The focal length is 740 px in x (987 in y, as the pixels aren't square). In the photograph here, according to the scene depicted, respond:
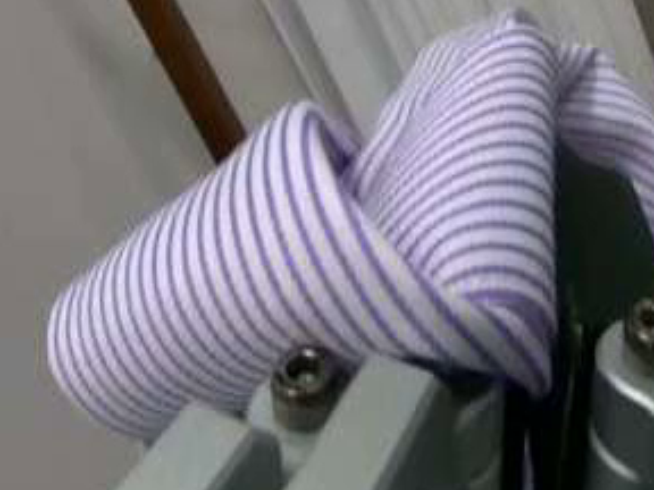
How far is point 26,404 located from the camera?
806 mm

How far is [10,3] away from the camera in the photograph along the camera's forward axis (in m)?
0.91

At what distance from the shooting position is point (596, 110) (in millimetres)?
139

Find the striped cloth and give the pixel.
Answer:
(457, 225)

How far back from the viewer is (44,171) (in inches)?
35.23

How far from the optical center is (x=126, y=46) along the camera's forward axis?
1.04 meters

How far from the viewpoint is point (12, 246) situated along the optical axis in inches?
33.08

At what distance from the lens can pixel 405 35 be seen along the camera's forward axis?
4.049 ft

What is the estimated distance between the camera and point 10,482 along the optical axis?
775 millimetres

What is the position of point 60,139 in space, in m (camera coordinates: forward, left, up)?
(0.922, 0.313, 0.097)
